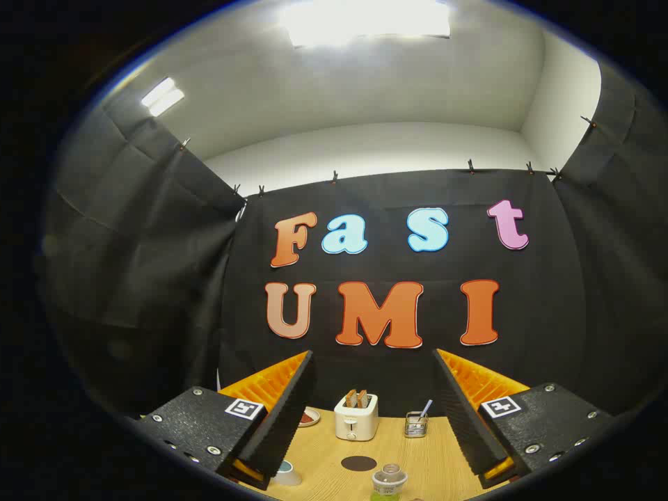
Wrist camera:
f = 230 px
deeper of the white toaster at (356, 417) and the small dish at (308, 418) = small dish
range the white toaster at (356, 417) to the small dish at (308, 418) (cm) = 30
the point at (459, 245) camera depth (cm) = 84
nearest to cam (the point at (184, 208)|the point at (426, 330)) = point at (426, 330)
